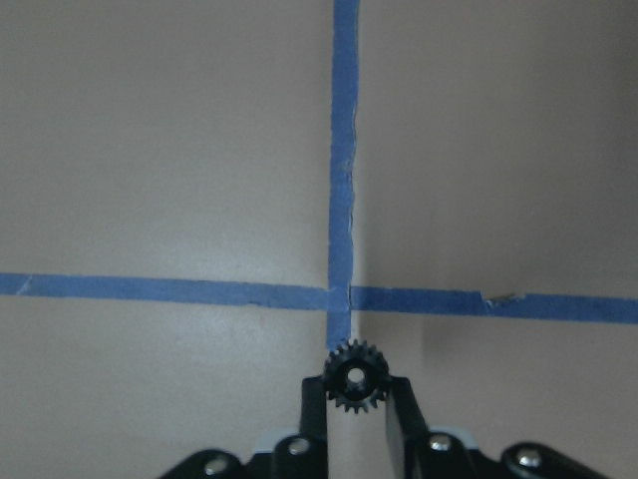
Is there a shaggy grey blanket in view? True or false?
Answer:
False.
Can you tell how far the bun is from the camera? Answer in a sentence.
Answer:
I can't answer that: there isn't a bun in the photo.
is there a bearing gear here
True or false?
Answer:
True.
